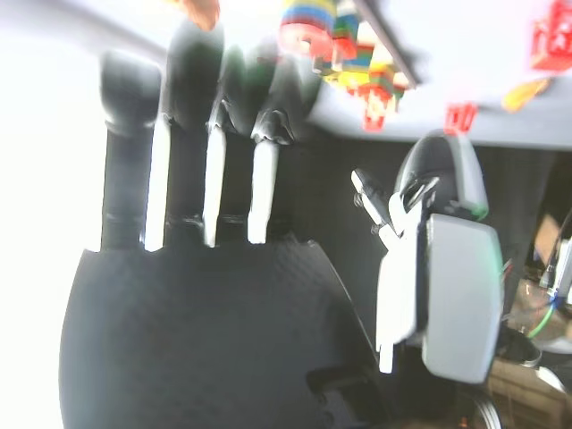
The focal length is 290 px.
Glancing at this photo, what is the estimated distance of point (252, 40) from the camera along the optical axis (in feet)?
1.06

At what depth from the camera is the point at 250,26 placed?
0.29 metres

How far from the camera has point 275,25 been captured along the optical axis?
0.944ft
